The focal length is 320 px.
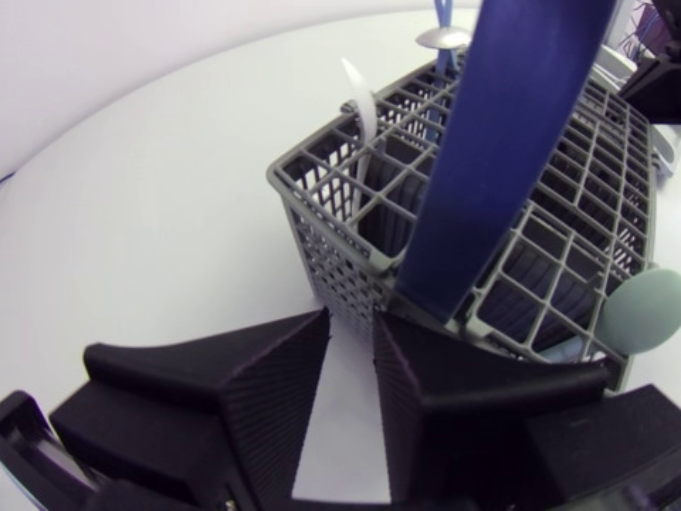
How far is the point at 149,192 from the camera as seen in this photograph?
277 mm

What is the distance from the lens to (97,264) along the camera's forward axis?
23.8cm

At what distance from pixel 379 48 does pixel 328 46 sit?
0.257 ft

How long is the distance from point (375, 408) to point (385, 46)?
470 mm

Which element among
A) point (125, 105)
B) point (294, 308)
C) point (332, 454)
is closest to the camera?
point (332, 454)

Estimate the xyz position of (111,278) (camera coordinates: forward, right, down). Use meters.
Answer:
(0.231, -0.202, 0.024)

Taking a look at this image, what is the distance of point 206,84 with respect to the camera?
374mm

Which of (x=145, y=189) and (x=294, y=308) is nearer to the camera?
(x=294, y=308)

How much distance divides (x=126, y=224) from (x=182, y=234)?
7.3cm

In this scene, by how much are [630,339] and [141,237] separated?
13.26 inches

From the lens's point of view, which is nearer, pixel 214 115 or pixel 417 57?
pixel 214 115

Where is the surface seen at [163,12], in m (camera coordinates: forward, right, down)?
(0.331, -0.286, -0.360)

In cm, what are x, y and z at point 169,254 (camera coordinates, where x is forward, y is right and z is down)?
(24.0, -14.2, 0.2)

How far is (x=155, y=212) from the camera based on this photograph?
0.863ft

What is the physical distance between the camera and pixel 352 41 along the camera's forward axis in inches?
16.51

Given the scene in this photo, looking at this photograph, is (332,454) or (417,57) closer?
(332,454)

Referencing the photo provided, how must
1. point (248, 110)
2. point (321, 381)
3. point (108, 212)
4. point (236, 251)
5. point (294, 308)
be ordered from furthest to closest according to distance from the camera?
point (248, 110)
point (108, 212)
point (236, 251)
point (294, 308)
point (321, 381)

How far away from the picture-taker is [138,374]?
4.1 cm

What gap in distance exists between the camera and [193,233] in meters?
0.25

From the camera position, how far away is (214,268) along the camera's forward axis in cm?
23.2

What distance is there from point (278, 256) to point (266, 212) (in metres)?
0.04

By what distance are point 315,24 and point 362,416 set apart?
603 mm

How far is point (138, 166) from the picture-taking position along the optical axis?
298 mm
